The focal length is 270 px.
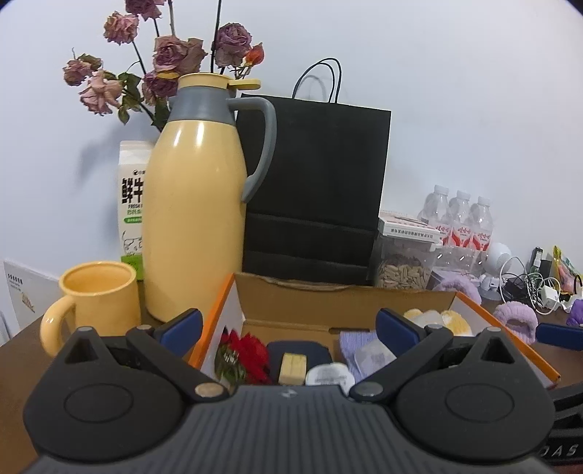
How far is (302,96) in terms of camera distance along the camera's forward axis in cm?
48.9

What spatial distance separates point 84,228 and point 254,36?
0.624 m

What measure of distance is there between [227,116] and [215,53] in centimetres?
12.8

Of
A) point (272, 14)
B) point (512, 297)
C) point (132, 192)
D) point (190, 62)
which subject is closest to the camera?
point (190, 62)

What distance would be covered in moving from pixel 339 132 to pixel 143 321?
39.9 cm

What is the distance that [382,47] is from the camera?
0.451 m

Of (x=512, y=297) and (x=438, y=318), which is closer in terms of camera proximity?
(x=438, y=318)

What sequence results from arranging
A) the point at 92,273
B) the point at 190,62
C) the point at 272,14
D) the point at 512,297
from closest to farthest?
the point at 92,273 → the point at 190,62 → the point at 272,14 → the point at 512,297

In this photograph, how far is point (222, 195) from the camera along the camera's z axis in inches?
11.62

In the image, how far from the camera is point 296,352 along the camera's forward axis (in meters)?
0.257

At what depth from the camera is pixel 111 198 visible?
1.789 ft

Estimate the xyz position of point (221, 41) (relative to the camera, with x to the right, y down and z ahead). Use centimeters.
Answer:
(-9.7, -28.6, 29.7)

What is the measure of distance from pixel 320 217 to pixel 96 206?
1.802ft

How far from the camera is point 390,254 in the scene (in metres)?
0.434

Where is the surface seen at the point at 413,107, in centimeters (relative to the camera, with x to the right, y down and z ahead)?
(26.2, -29.0, 48.3)

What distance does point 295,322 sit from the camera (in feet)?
1.133

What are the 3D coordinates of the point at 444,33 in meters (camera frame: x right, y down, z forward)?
(0.370, -0.504, 0.424)

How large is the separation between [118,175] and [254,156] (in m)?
0.223

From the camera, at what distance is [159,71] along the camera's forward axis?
11.33 inches

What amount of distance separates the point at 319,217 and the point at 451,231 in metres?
0.297

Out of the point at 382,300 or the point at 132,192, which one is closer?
the point at 382,300

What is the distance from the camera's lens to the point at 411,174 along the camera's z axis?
52.1cm
